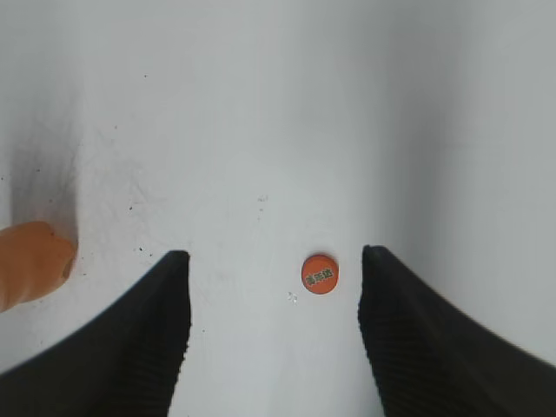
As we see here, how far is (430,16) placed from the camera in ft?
1.03

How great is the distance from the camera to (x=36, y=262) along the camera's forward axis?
322mm

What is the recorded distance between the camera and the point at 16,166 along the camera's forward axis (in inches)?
14.40

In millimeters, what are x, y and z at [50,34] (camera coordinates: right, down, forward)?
(-186, -128, 348)

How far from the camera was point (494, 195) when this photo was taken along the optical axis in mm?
324

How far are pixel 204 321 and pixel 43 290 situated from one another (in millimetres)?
128

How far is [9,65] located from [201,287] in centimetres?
24.3

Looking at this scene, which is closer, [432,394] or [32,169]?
[432,394]

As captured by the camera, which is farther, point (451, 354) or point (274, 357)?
point (274, 357)

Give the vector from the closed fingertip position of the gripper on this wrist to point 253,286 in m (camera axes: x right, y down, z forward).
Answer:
(-0.021, 0.053, 0.234)

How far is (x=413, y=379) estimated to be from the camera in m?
0.08

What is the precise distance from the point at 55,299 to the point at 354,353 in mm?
263

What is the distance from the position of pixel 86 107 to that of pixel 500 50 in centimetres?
32.3

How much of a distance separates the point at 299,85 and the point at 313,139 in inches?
1.69

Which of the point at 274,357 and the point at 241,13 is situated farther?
the point at 274,357

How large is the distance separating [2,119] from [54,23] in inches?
3.65

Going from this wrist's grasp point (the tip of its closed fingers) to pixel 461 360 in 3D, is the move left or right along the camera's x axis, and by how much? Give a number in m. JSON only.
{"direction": "right", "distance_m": 0.030}

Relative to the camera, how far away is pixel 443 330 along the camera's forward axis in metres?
0.08

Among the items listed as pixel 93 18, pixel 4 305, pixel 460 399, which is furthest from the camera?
pixel 93 18

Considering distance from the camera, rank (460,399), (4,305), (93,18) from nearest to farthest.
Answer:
(460,399) → (4,305) → (93,18)

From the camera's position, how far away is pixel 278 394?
0.36 m

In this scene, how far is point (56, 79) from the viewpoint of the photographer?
0.35m

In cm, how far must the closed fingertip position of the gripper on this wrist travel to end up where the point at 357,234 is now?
22.8

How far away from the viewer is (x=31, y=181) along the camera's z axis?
36.6 centimetres

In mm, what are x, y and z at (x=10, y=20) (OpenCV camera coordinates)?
(-220, -141, 351)

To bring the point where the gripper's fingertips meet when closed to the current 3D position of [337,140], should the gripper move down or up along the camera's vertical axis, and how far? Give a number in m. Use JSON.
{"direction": "up", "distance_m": 0.066}

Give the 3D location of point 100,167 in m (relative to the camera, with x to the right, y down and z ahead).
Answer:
(-0.150, -0.021, 0.357)
